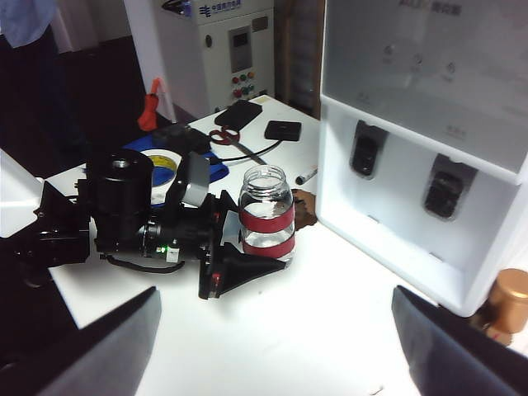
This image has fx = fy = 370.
Forward distance along the gripper's axis, fingertips to the bottle at x=266, y=208, in cm? Round it. Reply in plain English.

Still 27 cm.

